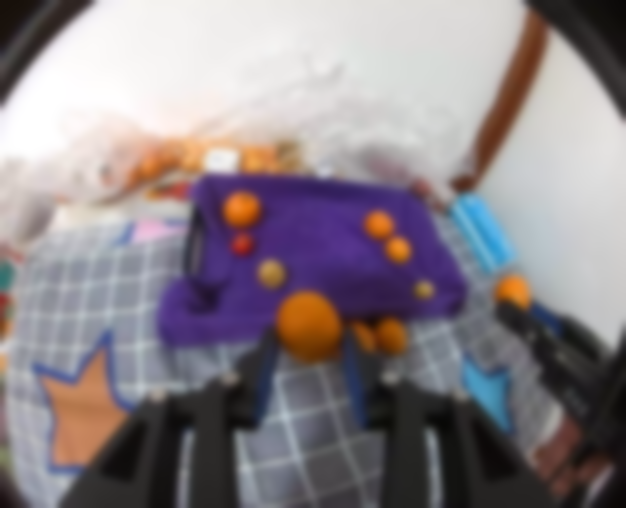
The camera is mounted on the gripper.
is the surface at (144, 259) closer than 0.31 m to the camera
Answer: Yes
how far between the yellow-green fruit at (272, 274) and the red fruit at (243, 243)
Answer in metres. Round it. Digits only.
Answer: 0.05
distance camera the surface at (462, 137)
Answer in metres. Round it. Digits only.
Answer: 0.39
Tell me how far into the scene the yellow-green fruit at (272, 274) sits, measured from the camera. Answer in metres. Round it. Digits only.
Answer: 0.23
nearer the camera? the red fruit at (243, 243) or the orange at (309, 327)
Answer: orange
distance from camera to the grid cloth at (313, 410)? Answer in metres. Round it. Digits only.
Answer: 0.18
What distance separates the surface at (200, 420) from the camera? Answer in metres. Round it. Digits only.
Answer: 0.06
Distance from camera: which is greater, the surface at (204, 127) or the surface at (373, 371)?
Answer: surface at (204, 127)
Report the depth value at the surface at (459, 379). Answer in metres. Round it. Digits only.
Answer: 0.23
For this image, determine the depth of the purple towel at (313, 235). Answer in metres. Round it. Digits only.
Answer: 0.30
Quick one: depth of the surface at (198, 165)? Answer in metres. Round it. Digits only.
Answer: 0.32
